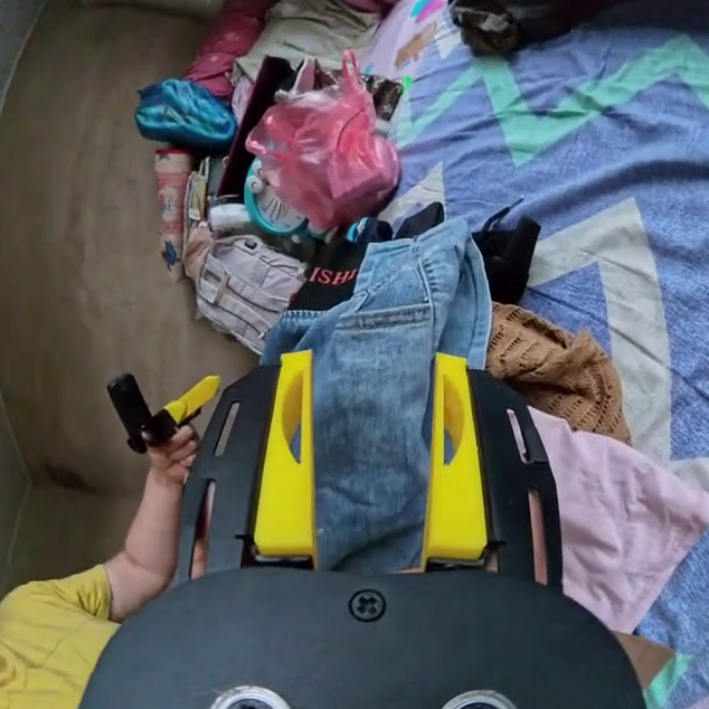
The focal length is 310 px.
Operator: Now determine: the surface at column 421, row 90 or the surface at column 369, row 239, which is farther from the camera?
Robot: surface at column 421, row 90
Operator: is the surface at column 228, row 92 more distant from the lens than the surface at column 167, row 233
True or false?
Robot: false
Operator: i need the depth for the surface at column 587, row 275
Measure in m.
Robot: 0.250
